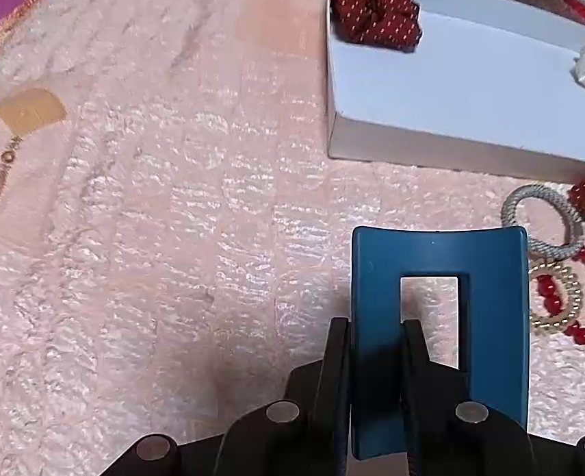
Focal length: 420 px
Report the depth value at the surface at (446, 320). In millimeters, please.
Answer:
approximately 190mm
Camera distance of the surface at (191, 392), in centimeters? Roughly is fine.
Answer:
approximately 17cm
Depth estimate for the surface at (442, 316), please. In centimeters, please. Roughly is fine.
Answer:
approximately 19cm
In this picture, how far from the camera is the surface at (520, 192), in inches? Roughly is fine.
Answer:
approximately 9in
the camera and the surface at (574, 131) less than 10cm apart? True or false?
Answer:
false
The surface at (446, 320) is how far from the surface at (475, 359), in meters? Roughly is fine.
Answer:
approximately 0.09m
